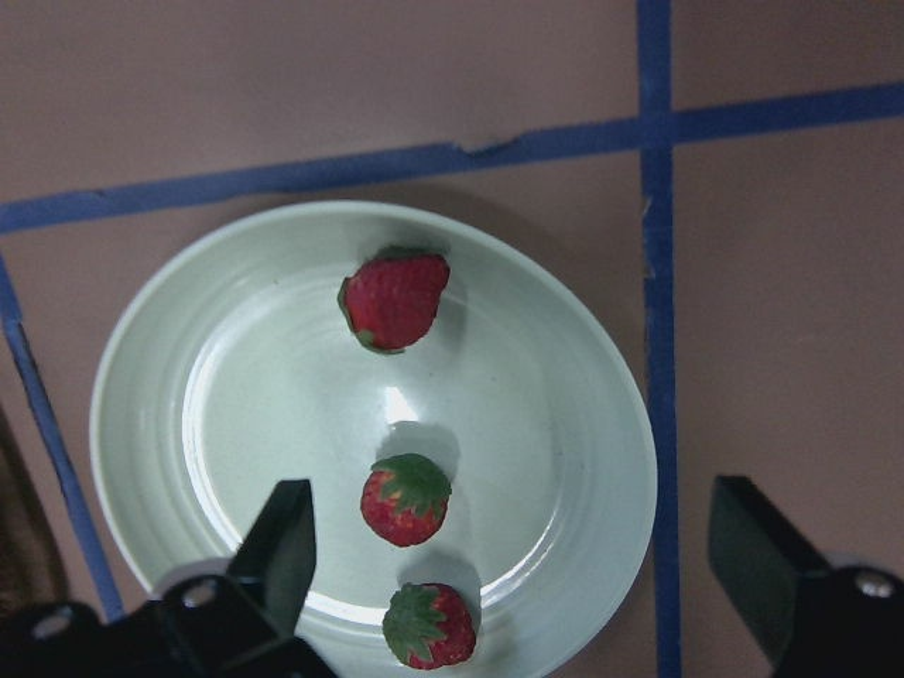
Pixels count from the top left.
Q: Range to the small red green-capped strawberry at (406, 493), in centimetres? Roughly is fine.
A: 22 centimetres
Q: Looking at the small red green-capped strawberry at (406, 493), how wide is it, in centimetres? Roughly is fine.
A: 3 centimetres
